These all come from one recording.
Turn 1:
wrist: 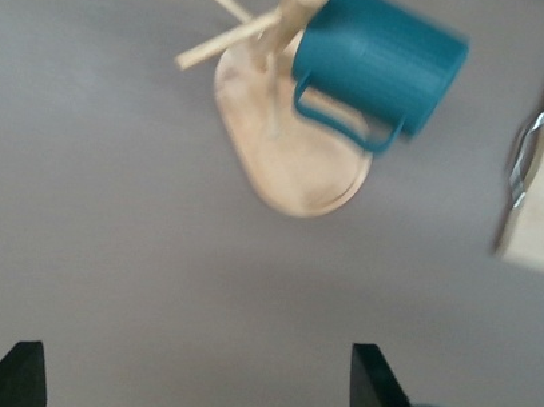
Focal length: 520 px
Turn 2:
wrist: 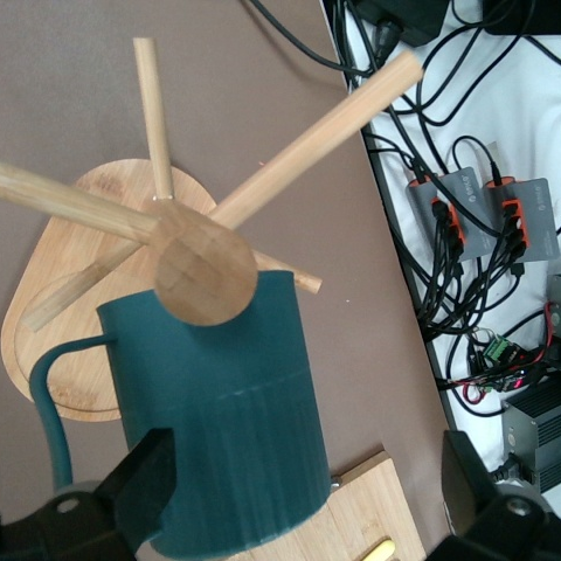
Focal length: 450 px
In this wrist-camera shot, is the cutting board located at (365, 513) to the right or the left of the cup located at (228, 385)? right
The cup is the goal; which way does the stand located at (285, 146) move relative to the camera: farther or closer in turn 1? closer
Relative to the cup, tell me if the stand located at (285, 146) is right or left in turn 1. left
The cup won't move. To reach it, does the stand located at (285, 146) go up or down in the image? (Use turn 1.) up
